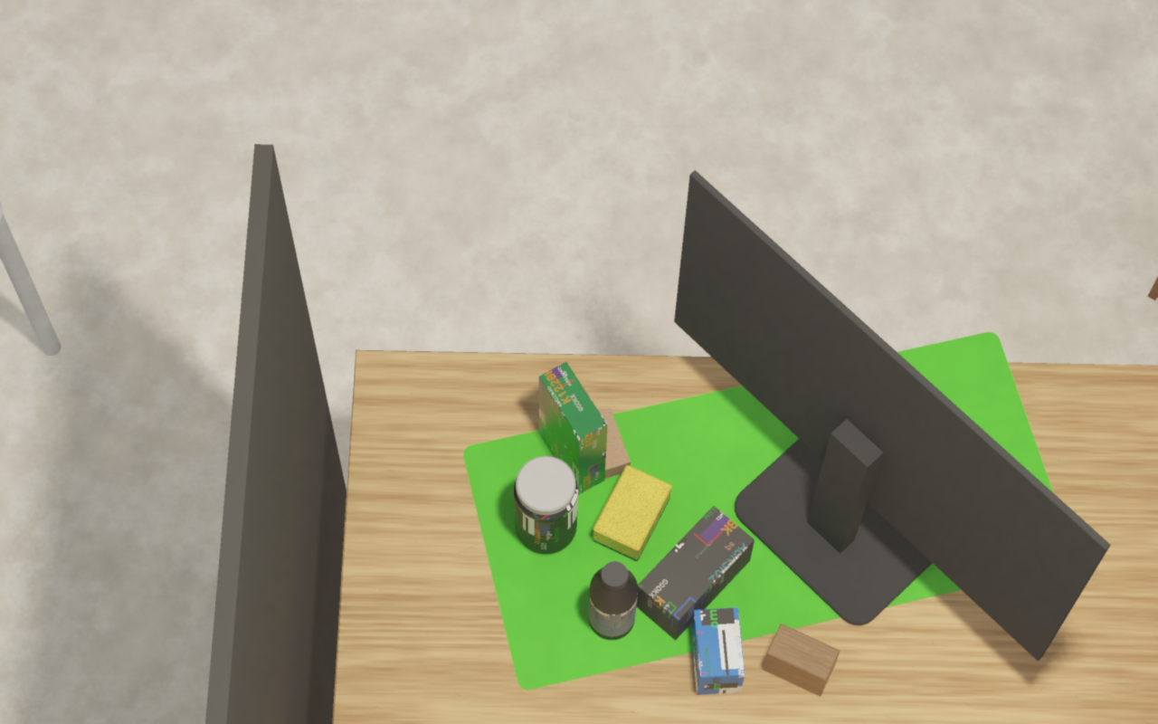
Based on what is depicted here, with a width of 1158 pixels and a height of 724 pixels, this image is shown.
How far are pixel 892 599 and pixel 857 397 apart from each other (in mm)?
359

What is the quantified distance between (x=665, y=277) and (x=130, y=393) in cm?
83.1

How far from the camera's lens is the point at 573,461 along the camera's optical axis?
2782 millimetres

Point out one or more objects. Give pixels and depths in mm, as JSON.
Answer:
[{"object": "block", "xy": [801, 660], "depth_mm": 2701}, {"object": "box", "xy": [573, 426], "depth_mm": 2701}]

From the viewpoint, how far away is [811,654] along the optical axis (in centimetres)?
270.4

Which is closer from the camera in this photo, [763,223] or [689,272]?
[689,272]

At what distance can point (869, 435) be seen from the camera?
2577 millimetres

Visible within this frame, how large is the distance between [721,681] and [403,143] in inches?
52.63

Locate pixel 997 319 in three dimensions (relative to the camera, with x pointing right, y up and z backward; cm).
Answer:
(64.0, 6.4, -362.9)

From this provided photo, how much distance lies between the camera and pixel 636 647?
2.771m

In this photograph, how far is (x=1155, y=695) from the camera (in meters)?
2.755

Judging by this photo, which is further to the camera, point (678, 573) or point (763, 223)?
point (763, 223)

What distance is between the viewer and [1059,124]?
3.776 meters

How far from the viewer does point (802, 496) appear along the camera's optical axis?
2842 millimetres

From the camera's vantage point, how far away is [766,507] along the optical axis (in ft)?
9.304

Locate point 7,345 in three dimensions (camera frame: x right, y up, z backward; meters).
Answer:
(-0.866, 0.025, -3.594)

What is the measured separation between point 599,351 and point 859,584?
902 millimetres

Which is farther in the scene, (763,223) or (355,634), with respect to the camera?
(763,223)
